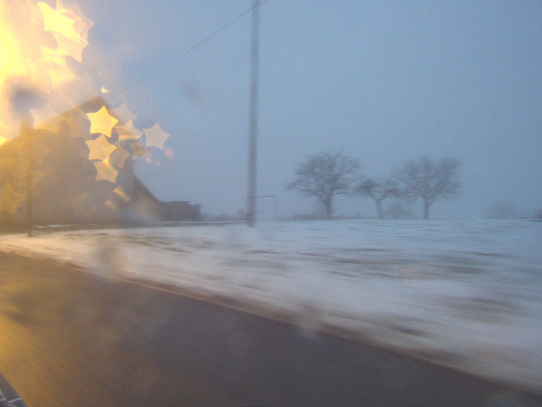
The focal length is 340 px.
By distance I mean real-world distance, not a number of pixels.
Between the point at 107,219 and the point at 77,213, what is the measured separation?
262 cm

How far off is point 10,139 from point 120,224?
1060 inches

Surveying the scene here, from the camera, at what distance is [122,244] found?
11004 mm

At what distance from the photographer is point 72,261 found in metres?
9.54

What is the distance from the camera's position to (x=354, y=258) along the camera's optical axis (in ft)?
24.9

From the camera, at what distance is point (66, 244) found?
41.0 feet

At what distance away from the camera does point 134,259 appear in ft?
30.1

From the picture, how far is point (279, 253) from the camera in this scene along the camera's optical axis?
8.52m

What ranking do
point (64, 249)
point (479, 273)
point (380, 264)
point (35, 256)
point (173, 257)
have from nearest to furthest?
point (479, 273) < point (380, 264) < point (173, 257) < point (35, 256) < point (64, 249)

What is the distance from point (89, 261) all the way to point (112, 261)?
0.79 m

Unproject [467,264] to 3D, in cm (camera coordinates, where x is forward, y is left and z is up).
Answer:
(695, -391, -118)

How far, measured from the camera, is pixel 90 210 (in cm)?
2824

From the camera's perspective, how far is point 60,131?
26.5 meters

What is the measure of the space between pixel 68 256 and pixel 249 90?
1103 centimetres

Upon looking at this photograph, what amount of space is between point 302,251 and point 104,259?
554 centimetres

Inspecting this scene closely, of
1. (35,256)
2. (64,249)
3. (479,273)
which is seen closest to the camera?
(479,273)

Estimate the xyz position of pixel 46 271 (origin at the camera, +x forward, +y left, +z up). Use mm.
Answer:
(9020, 6170, -1813)

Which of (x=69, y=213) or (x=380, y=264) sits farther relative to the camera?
(x=69, y=213)

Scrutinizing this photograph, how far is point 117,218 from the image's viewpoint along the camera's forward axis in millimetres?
30106

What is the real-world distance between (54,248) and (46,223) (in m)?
16.3

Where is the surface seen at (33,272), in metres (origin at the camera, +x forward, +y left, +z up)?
(8.55, 6.20, -1.76)

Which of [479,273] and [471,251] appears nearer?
[479,273]

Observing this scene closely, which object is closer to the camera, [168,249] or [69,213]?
[168,249]
